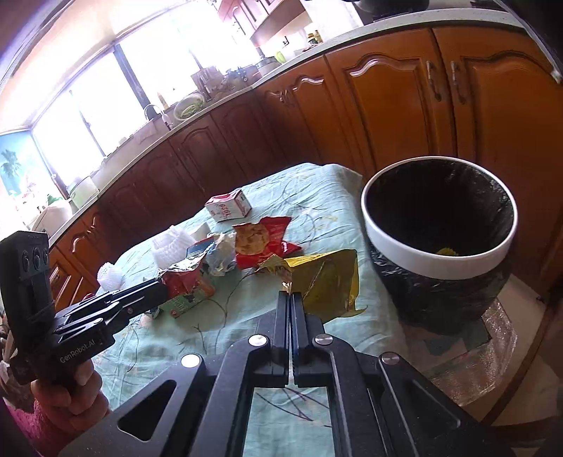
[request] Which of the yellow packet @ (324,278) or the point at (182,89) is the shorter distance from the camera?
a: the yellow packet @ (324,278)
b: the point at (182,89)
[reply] a
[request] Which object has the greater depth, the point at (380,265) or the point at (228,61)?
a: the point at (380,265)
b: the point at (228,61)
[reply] b
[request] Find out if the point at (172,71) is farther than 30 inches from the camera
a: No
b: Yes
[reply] b
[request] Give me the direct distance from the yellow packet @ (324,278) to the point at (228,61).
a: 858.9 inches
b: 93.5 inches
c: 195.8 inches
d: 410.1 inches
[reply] b
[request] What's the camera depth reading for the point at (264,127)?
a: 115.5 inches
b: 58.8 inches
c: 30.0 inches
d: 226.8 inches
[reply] b
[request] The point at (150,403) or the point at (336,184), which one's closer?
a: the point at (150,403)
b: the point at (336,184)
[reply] a
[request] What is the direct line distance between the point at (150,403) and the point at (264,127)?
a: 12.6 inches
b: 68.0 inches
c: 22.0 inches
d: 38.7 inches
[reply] b
